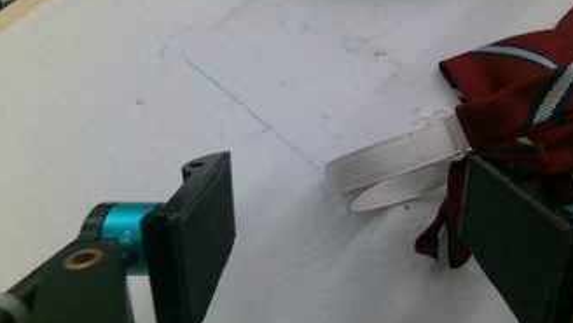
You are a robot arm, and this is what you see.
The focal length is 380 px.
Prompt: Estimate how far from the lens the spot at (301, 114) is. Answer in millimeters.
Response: 170 millimeters

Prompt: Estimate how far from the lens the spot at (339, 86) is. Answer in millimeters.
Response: 172 millimeters

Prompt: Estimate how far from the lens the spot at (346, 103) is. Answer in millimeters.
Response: 167 millimeters

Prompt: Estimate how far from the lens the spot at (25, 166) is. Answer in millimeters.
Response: 198 millimeters

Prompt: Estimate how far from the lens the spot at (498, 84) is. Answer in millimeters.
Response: 144 millimeters

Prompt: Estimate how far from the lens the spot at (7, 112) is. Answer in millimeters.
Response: 221 millimeters

